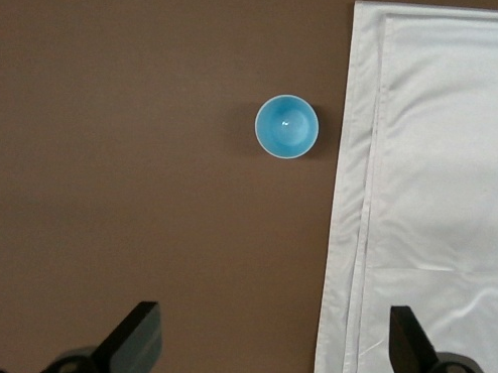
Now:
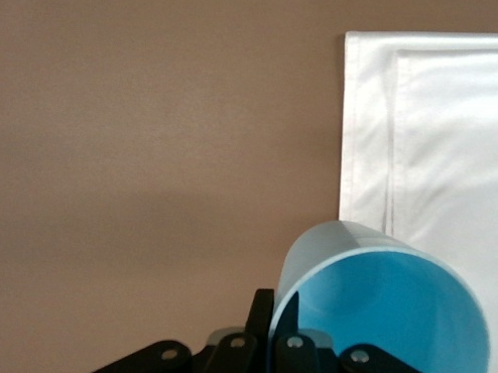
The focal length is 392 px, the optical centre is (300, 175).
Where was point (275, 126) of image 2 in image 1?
[306, 59]
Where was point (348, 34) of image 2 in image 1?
[356, 2]
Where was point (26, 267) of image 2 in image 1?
[142, 140]
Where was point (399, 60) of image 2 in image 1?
[388, 21]
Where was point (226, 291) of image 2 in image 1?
[267, 165]
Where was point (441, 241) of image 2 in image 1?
[408, 140]
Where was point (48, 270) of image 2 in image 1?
[156, 143]
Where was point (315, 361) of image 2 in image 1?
on the gripper
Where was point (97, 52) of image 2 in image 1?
[198, 6]
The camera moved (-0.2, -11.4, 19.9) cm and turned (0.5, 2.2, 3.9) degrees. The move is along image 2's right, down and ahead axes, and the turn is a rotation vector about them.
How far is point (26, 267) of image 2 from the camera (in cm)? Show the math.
Match in image 1: (142, 140)
Lens distortion: small
With the camera's turn undone = (142, 140) rotated by (-0.5, -2.2, -3.9) degrees = (122, 154)
Parallax in y = 154 - 267 = -113 px
Pixels from centre = 154 - 175 = -21 px
Depth = (focal length * move down - pixels from centre * move ahead) / parallax = (392 * (-11.4) - (-21) * 19.9) / (-113) = (-4468.8 - (-417.9)) / (-113) = -4050.9 / (-113) = 35.8 cm
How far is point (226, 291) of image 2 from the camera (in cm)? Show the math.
Match in image 1: (267, 165)
Lens distortion: small
With the camera's turn undone = (267, 165) rotated by (-0.5, -2.2, -3.9) degrees = (251, 171)
Parallax in y = 171 - 291 = -120 px
Pixels from centre = 171 - 175 = -4 px
Depth = (focal length * move down - pixels from centre * move ahead) / parallax = (392 * (-11.4) - (-4) * 19.9) / (-120) = (-4468.8 - (-79.6)) / (-120) = -4389.2 / (-120) = 36.6 cm
